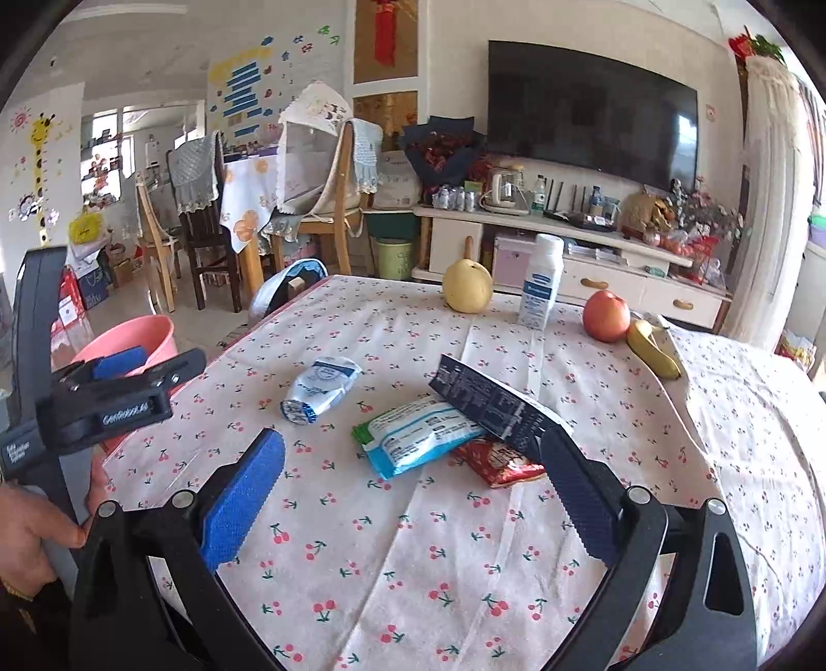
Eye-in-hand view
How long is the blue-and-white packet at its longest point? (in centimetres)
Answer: Taking its longest dimension, the blue-and-white packet measures about 8.6 cm.
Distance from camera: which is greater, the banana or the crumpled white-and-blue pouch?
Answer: In this photo, of the banana and the crumpled white-and-blue pouch, the more distant one is the banana.
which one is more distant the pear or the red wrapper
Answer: Looking at the pear and the red wrapper, the one further back is the pear.
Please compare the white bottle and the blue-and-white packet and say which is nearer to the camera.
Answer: Of the white bottle and the blue-and-white packet, nearest the camera position is the blue-and-white packet.
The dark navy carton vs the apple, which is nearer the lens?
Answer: Between the dark navy carton and the apple, the one more in the foreground is the dark navy carton.
